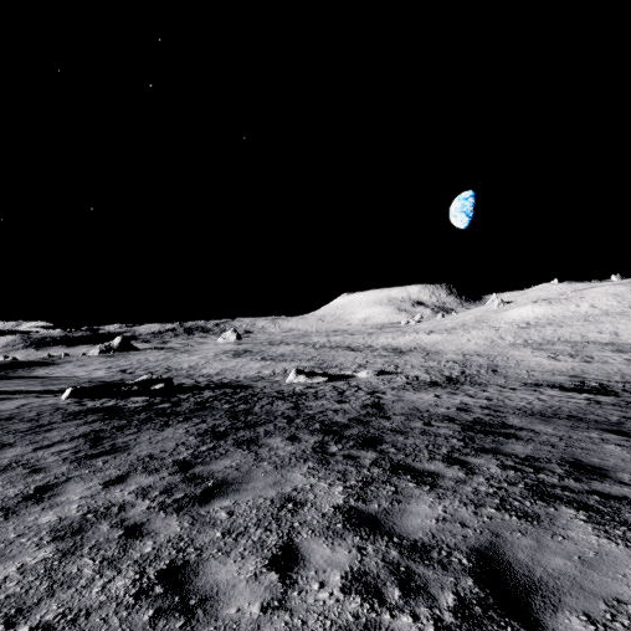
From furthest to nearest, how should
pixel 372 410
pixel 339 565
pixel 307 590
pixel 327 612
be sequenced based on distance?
pixel 372 410, pixel 339 565, pixel 307 590, pixel 327 612

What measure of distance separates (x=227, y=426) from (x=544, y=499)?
863cm

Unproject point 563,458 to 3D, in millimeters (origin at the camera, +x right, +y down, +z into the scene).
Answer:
(4329, 2541, 6709)

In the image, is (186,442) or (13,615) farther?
(186,442)

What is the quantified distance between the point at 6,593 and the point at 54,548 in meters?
0.83

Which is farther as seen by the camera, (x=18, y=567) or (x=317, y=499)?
(x=317, y=499)

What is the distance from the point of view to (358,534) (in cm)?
416

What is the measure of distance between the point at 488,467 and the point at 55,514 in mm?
6417

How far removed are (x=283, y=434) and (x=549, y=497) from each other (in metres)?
6.54

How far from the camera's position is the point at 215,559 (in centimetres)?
380

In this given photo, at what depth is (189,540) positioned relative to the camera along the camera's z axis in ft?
13.9

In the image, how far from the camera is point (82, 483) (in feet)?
21.0

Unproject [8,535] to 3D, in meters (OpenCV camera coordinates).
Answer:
(-3.59, 2.60, 4.54)

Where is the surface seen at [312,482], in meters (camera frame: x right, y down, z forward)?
(-0.05, 2.64, 6.04)

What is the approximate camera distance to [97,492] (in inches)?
235

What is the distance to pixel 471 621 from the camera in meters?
2.68

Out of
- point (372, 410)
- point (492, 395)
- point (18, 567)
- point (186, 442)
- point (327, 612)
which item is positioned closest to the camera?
point (327, 612)

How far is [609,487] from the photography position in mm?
5138

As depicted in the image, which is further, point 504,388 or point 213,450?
point 504,388

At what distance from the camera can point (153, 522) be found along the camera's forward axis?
4.78 meters

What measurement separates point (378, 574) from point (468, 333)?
2713 inches

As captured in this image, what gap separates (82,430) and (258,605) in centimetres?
1046

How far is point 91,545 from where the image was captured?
4.21m
